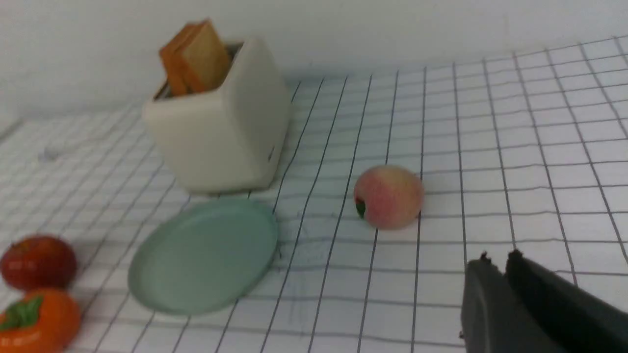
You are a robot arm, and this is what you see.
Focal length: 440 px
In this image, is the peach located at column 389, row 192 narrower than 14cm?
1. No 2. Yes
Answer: 2
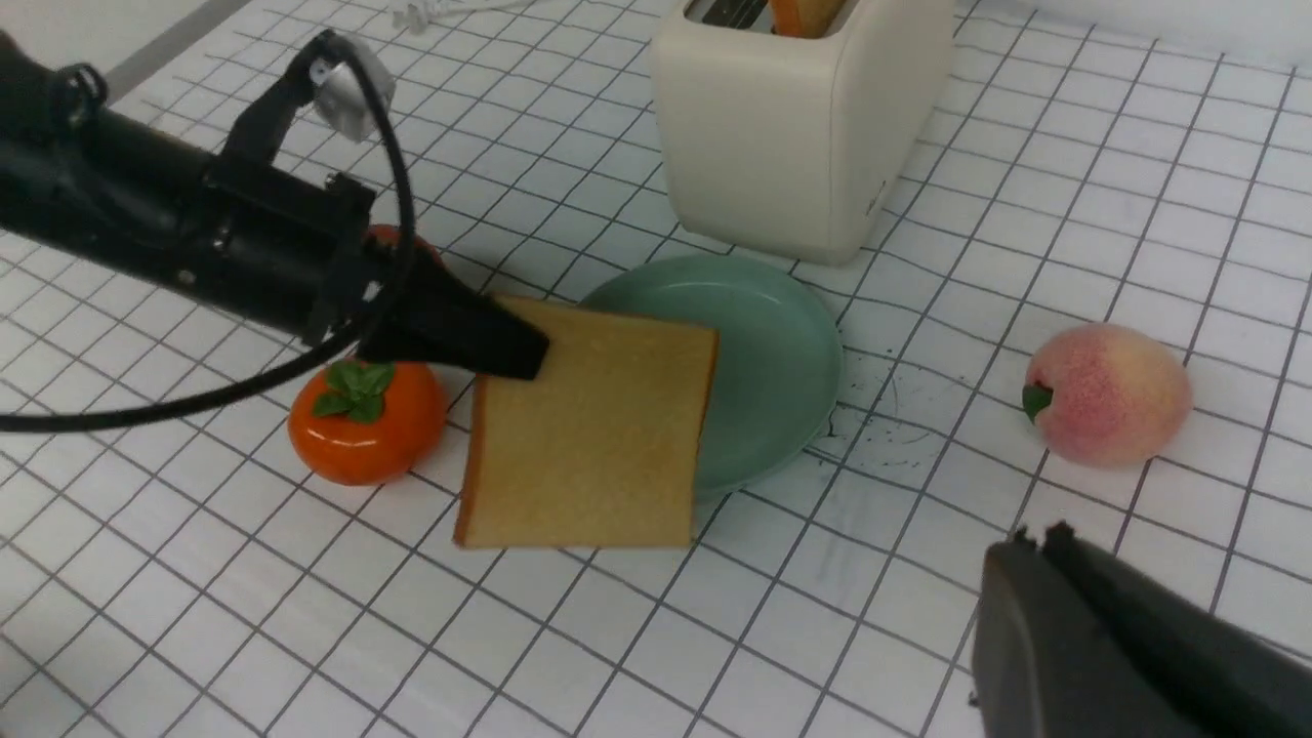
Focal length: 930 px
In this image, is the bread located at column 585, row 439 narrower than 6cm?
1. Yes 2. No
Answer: 2
